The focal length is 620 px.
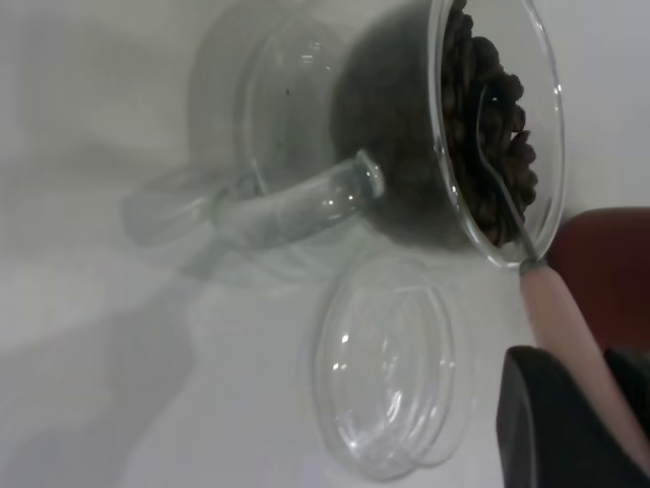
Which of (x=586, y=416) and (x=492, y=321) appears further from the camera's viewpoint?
(x=492, y=321)

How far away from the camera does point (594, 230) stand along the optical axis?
0.383 metres

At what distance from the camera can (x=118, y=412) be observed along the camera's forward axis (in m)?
0.175

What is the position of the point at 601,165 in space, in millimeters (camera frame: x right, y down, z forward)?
(211, -67, 490)

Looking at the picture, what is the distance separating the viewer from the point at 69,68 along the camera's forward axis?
6.69 inches

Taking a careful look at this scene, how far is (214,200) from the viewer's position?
0.204 metres

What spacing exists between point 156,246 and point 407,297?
132 mm

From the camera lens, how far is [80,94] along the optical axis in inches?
6.77

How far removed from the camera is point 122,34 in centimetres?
18.3

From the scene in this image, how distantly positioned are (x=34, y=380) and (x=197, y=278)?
0.185 feet

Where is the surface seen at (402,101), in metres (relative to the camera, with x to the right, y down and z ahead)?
(0.019, -0.041, 0.169)

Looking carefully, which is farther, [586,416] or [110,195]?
[110,195]

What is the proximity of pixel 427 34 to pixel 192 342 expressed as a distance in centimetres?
11.4

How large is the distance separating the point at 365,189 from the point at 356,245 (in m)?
0.076

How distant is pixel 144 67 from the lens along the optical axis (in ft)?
0.615

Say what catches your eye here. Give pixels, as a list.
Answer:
- pink spoon [564,331]

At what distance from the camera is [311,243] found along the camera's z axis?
237 millimetres

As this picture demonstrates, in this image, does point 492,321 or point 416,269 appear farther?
point 492,321
